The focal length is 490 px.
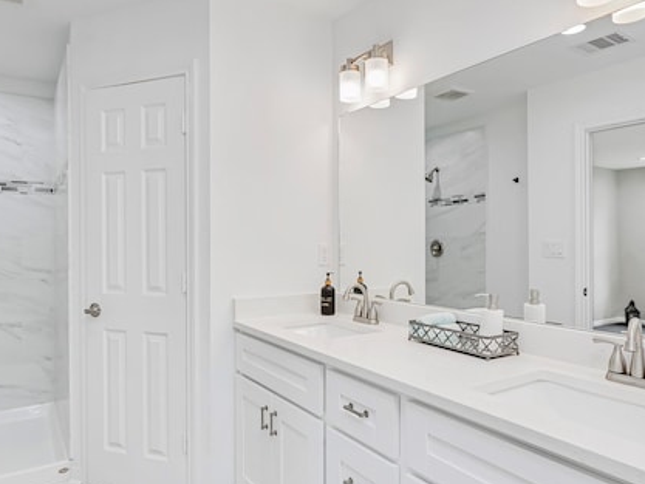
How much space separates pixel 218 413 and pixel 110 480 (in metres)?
0.73

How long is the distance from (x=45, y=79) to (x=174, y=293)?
7.13ft

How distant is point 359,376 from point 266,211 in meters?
1.12

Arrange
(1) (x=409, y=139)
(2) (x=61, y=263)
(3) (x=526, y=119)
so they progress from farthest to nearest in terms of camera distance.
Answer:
(2) (x=61, y=263) > (1) (x=409, y=139) > (3) (x=526, y=119)

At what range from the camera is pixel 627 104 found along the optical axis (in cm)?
138

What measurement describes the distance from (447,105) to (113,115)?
159cm

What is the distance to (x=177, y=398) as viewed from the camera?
90.3 inches

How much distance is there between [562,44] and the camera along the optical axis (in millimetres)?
1521

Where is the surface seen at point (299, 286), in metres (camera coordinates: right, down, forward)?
(-0.12, 0.23, 2.44)

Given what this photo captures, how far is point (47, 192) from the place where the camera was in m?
3.62

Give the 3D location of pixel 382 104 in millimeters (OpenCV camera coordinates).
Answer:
(281, -640, 2254)

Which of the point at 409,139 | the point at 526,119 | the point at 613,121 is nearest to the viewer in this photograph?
the point at 613,121

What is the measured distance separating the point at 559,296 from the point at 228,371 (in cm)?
144

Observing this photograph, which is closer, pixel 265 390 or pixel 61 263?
pixel 265 390

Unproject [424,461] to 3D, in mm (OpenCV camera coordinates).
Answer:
(256, 550, 1217)

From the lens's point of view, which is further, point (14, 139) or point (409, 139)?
point (14, 139)

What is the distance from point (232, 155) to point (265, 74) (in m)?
0.44

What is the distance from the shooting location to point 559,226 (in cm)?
159

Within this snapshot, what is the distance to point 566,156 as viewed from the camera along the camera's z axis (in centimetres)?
156

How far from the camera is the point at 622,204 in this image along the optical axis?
4.65 ft

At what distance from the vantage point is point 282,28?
2.39m

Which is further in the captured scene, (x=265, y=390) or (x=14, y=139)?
(x=14, y=139)

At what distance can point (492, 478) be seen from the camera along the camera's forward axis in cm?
105
